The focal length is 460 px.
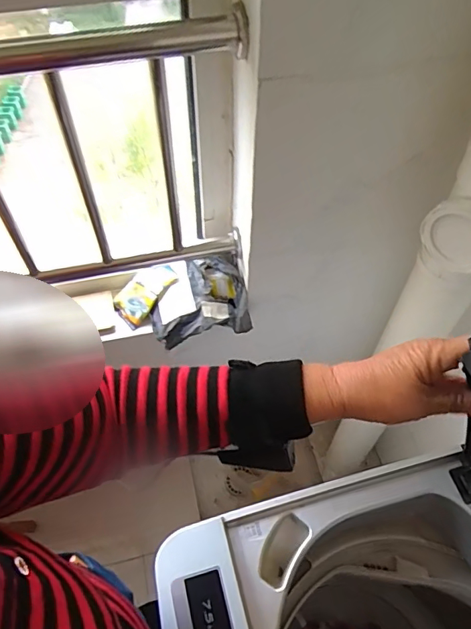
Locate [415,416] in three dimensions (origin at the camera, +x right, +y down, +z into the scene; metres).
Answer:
(0.145, 0.082, 0.372)

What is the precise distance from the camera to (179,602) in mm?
521

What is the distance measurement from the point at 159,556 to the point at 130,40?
0.63 m

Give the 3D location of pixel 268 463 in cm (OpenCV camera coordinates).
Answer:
(3.1, 14.2, 43.1)

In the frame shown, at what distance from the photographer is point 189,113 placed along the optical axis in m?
0.74

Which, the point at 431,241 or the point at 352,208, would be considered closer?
the point at 431,241

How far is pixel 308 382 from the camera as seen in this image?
0.39 metres

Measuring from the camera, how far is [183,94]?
695 mm

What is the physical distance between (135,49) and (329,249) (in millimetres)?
450

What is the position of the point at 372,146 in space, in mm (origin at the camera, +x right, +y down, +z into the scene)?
(207, -253, 722)

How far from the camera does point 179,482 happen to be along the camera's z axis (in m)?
1.56

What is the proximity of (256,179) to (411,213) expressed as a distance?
27.5 cm

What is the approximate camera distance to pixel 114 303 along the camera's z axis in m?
0.99

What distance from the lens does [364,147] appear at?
2.376ft

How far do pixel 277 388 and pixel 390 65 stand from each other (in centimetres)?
46.1

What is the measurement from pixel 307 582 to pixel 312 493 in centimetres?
15.5

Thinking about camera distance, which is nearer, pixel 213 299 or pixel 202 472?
pixel 213 299

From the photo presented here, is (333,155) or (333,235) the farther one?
(333,235)

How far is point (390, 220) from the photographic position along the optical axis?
0.82m

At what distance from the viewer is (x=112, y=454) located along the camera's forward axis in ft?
1.32

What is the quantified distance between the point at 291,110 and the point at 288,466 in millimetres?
478

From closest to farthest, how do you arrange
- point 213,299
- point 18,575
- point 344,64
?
point 18,575, point 344,64, point 213,299

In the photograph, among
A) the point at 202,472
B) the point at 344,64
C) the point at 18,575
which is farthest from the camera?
the point at 202,472
